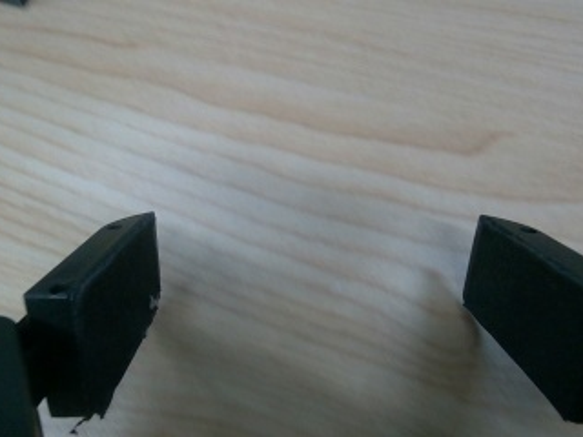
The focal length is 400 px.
The spot at (296, 264) sits 110 mm from the camera.
The estimated depth of the spot at (385, 399) from the camera is 95 mm.
The distance between the lens and the spot at (339, 259) is 111 mm.
The spot at (296, 264) lies at a distance from the spot at (39, 337) of about 65 mm.
Measured from the camera, the closer of the spot at (374, 153) and the spot at (39, 337) is the spot at (39, 337).
From the spot at (374, 153) to the spot at (385, 399) it is 72 mm.
